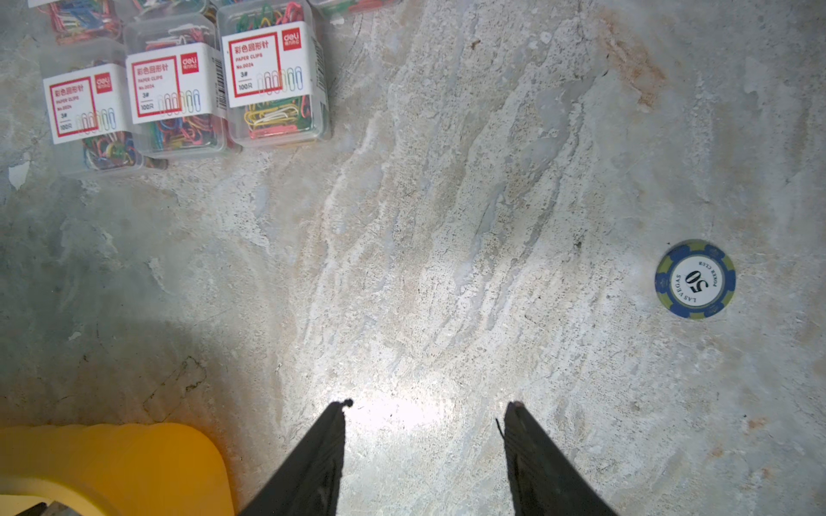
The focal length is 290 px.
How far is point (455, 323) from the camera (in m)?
0.179
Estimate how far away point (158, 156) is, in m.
0.173
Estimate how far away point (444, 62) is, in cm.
16.9
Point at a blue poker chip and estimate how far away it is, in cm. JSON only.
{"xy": [695, 280], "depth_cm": 16.3}
